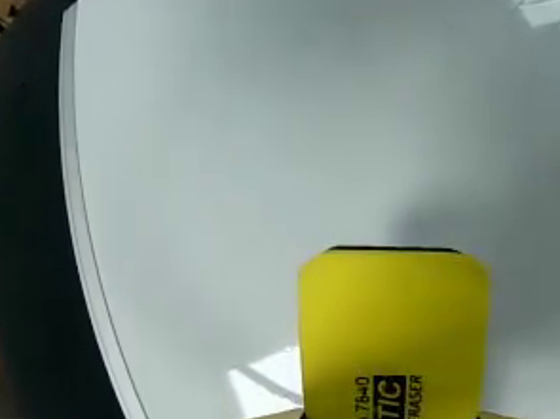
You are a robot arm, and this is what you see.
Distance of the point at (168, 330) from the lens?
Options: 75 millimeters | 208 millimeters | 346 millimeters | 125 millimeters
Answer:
208 millimeters
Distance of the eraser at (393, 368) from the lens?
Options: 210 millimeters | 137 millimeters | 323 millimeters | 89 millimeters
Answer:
89 millimeters
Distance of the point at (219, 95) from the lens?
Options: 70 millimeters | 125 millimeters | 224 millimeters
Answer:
224 millimeters
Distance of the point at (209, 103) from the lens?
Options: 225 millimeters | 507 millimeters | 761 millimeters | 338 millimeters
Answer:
225 millimeters
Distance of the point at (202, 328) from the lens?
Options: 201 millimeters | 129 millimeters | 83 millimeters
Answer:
201 millimeters
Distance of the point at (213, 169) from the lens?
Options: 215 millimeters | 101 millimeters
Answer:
215 millimeters
